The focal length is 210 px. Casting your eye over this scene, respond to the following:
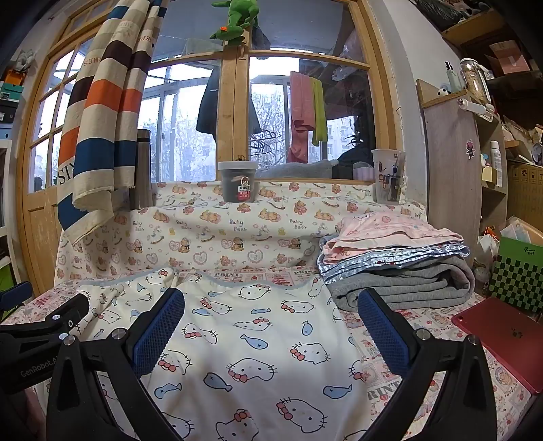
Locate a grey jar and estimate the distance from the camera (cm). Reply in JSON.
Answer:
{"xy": [239, 181], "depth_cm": 48.9}

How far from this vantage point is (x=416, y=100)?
467 mm

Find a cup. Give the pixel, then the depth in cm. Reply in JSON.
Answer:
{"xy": [387, 176], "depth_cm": 51.4}

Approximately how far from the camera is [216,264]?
472 millimetres

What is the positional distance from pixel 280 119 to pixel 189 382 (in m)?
1.16

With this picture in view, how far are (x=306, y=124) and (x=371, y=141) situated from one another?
36.3 centimetres

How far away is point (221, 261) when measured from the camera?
473mm

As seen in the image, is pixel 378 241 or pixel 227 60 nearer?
pixel 378 241

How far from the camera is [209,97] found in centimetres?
83.8

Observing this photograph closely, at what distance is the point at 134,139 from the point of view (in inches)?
15.84

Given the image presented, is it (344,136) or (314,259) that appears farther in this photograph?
(344,136)

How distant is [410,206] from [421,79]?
45.2 centimetres

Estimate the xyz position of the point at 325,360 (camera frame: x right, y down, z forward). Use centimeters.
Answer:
(5.7, 14.0, 18.4)

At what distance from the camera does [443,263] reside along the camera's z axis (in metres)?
0.28

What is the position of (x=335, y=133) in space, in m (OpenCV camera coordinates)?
(0.363, -0.547, 1.064)

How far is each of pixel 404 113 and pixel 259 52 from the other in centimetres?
55.1

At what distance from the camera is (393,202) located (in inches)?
20.90

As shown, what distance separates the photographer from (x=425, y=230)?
32.9cm

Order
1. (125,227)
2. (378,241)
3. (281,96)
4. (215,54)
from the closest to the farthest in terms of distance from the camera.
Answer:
(378,241) → (125,227) → (215,54) → (281,96)

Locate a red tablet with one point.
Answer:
(506,343)
